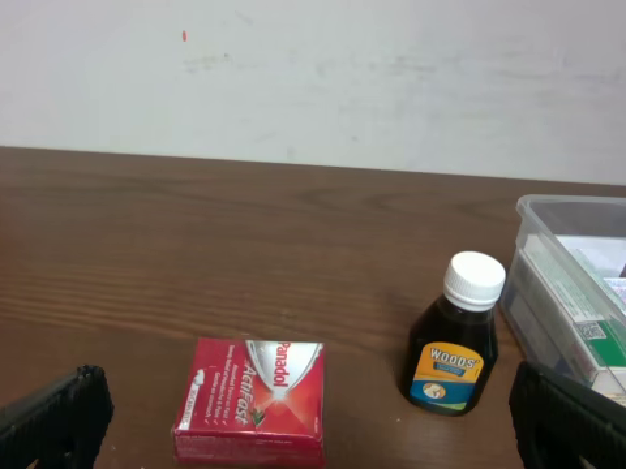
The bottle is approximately 4.6 cm in width.
